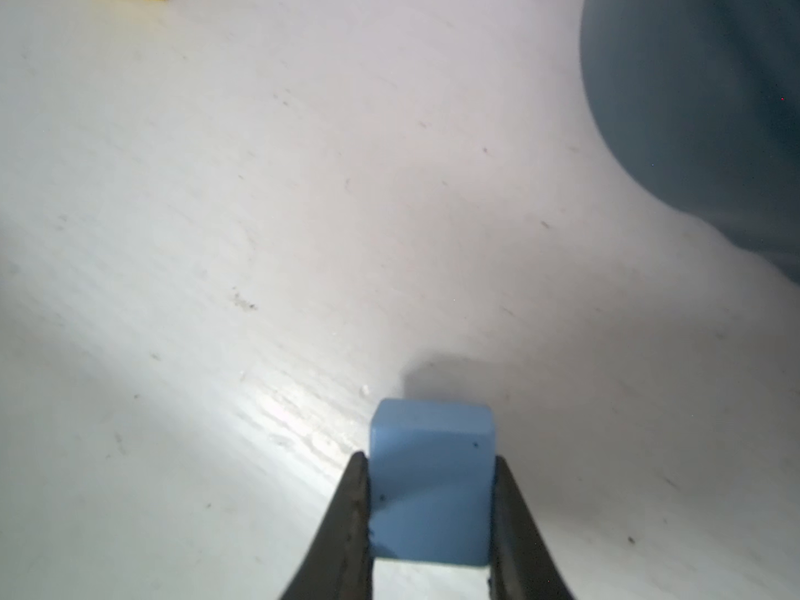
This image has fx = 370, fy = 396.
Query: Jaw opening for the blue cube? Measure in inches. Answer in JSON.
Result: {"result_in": 1.0}
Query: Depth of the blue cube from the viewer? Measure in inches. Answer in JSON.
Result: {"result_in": 3.2}
